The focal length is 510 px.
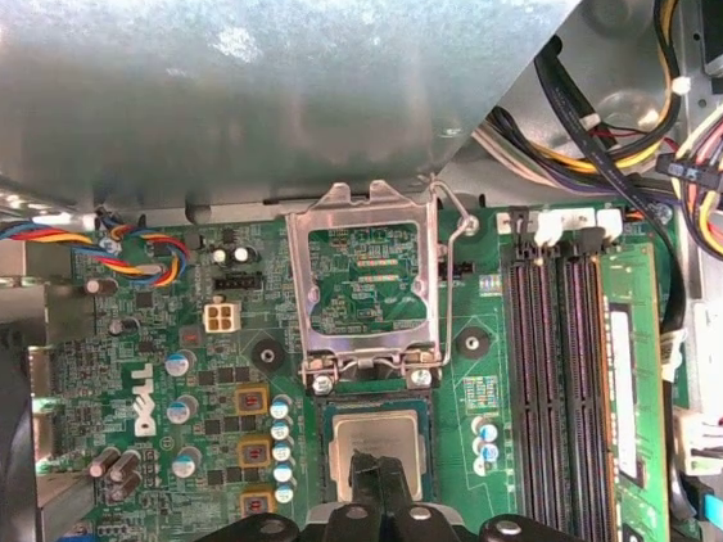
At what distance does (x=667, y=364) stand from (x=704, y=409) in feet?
0.149

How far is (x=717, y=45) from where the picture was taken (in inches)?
7.69

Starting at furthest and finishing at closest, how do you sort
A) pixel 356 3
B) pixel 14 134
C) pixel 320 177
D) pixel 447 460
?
pixel 447 460 → pixel 320 177 → pixel 14 134 → pixel 356 3

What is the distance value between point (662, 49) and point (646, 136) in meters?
0.036

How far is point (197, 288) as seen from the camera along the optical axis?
187mm

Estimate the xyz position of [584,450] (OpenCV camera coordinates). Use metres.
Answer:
(0.081, 0.065, 0.185)

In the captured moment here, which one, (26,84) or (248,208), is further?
(248,208)

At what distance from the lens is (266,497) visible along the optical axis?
0.581 ft

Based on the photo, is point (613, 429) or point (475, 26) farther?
point (613, 429)

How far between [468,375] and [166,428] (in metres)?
0.114

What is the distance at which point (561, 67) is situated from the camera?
201 mm

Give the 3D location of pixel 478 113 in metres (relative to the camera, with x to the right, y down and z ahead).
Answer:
(0.025, -0.034, 0.111)

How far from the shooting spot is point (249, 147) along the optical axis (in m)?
0.124

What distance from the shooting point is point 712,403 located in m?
0.204

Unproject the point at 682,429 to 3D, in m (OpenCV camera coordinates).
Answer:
(0.107, 0.053, 0.169)

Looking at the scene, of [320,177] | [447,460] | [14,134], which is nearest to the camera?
[14,134]

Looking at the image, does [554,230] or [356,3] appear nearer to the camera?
[356,3]

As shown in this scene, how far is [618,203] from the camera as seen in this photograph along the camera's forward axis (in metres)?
0.193

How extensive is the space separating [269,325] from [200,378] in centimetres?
3.1

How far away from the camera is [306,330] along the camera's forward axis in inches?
6.99

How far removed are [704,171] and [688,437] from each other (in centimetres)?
8.6

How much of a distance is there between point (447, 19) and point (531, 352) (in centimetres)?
14.1

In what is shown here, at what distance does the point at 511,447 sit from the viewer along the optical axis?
0.189m
